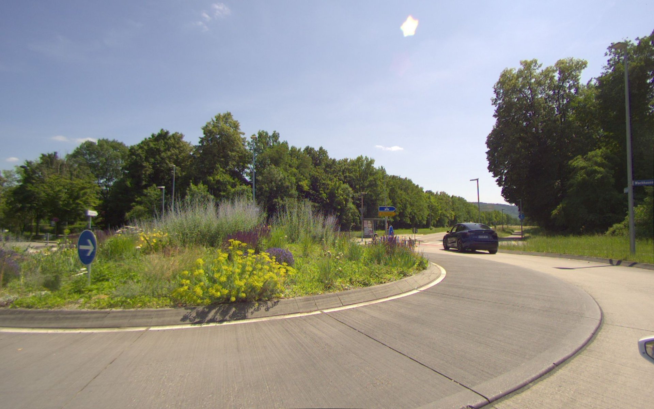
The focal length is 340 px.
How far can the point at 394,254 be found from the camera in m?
8.81

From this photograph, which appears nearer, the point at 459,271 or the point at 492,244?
the point at 459,271

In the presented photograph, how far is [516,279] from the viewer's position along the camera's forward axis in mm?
7778

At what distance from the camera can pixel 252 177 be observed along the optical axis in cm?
5017

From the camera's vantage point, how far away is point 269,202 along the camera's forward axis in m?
53.0

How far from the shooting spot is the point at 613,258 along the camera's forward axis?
13.2m

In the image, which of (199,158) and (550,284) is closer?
(550,284)

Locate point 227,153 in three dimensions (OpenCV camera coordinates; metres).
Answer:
(-15.26, -7.61, 50.09)

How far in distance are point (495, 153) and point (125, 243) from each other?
45.3 m

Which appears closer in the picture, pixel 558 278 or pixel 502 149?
pixel 558 278

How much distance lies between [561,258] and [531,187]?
112 feet

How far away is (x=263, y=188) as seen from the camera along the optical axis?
46255mm

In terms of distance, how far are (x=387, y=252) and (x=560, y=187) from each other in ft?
136

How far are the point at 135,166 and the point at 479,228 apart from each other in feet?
172

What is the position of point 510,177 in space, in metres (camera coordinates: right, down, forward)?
(22.91, -3.61, 42.49)

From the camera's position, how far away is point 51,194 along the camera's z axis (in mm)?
44641

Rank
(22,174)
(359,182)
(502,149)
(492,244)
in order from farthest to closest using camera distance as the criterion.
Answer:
(359,182)
(22,174)
(502,149)
(492,244)

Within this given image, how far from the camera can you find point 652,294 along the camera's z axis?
6.81 metres

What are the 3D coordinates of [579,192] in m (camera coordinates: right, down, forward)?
(25.07, -1.45, 33.64)

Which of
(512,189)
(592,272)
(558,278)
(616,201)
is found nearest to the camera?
(558,278)

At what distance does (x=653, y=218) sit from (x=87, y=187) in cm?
6175

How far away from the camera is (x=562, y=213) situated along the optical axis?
3507 cm

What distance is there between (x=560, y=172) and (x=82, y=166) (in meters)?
70.3
